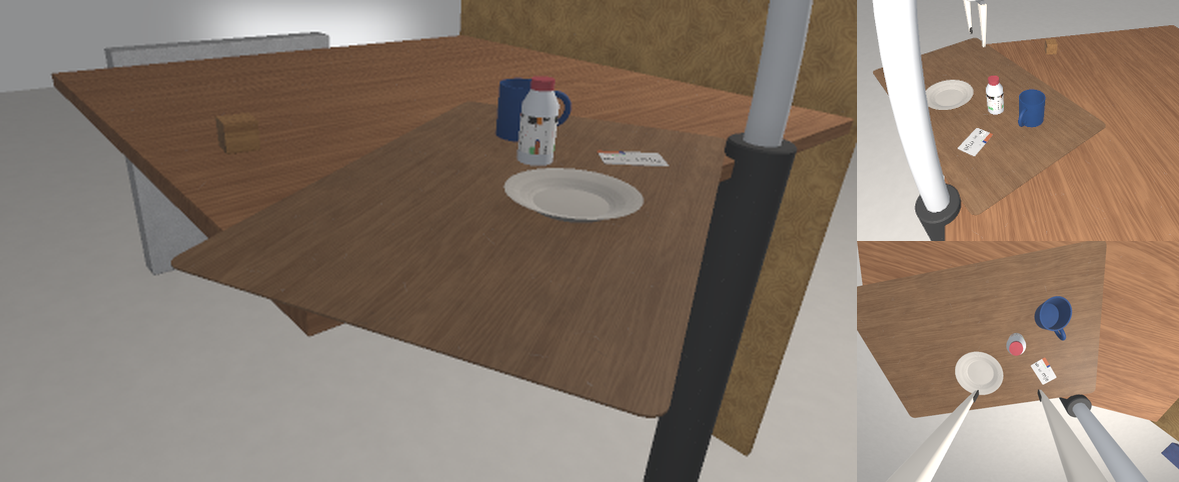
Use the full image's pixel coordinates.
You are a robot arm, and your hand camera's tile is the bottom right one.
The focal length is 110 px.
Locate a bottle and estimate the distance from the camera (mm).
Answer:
(1016, 344), 236 mm

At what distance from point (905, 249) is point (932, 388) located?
0.381m

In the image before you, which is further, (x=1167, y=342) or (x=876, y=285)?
(x=1167, y=342)

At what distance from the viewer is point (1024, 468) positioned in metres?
1.790

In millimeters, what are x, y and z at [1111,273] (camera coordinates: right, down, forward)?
(241, -226, 289)

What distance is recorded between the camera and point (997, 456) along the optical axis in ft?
5.550

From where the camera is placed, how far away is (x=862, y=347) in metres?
1.127

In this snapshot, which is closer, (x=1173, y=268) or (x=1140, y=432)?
(x=1173, y=268)

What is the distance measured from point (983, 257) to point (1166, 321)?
21.19 inches

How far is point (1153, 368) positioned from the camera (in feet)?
1.242

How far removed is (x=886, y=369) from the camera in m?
0.365

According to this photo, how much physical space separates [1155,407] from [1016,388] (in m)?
0.542

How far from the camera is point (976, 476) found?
1849mm

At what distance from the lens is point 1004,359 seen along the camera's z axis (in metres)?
0.359

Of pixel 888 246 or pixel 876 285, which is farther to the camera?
pixel 876 285

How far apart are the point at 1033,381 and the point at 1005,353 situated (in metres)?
0.139

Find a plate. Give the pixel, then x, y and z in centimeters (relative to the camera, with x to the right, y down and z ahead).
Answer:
(979, 373), at (-12.8, 3.9, 37.0)

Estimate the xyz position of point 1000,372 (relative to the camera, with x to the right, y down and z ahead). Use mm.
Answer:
(-55, 36, 357)

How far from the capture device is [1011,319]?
319 millimetres

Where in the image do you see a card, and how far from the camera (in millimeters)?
(1043,371), 373 millimeters

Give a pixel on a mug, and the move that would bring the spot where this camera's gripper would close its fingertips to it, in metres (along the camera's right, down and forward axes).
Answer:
(1054,315), offset (0.114, -0.167, 0.172)
